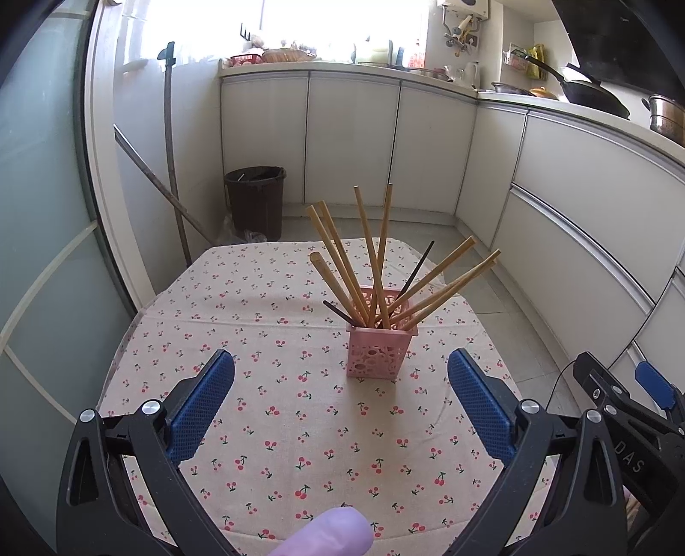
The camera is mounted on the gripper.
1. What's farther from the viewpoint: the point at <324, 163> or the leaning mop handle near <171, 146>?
The point at <324, 163>, it's more distant.
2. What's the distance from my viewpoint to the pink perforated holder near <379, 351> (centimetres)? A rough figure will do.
Estimated at 29 centimetres.
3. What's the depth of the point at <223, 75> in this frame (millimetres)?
805 millimetres.
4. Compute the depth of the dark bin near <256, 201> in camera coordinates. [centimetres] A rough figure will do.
The depth is 94 centimetres.
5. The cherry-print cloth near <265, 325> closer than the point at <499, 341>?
yes
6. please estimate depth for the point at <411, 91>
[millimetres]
It's roughly 933 millimetres from the lens.
